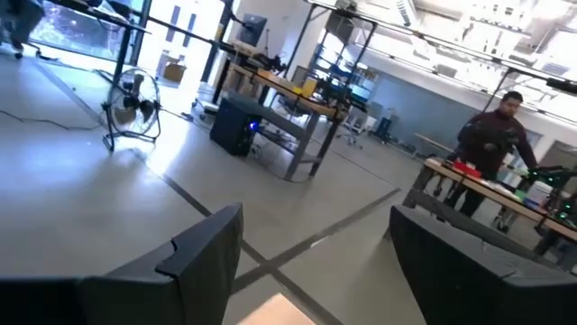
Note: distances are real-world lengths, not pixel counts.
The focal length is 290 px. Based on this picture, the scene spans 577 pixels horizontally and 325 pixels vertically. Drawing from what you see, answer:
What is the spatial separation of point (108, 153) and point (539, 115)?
17.292 feet

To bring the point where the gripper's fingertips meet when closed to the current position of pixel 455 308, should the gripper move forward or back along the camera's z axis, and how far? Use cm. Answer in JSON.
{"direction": "back", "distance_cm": 3.8}

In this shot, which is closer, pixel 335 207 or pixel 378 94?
pixel 335 207

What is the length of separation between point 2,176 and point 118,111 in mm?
1103

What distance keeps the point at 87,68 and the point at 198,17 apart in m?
1.59

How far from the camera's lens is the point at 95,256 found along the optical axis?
4.162 feet

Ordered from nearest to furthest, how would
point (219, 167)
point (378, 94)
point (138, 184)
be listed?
point (138, 184), point (219, 167), point (378, 94)

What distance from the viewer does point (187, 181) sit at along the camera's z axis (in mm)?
2156

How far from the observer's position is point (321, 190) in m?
2.89

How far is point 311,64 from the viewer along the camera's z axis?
15.065 ft

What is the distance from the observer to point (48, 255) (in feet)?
3.90

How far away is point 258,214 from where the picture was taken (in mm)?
2089

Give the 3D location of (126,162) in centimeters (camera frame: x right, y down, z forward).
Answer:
(-117.5, -1.8, 207.2)

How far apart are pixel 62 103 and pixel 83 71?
1312 mm

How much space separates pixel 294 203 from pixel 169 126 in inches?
61.12

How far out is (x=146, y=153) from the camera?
2302 mm

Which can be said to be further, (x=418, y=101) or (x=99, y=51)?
(x=418, y=101)

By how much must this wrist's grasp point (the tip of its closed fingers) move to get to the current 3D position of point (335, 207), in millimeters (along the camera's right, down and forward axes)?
(398, 362, 2558)

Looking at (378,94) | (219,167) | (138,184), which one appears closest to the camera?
(138,184)

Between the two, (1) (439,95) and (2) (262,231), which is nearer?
(2) (262,231)

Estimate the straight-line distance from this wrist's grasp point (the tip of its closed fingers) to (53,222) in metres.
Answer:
1.69

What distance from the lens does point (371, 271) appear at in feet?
6.42

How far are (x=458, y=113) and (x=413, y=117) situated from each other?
2.184 feet

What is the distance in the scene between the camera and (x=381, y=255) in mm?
2196

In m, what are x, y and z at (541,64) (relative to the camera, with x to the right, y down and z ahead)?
(3.817, -1.536, 4.402)

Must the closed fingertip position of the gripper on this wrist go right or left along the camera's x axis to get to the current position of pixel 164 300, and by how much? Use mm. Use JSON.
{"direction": "left", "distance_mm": 34}

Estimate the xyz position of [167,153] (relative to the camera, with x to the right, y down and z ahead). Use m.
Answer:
(-1.034, -0.103, 2.430)
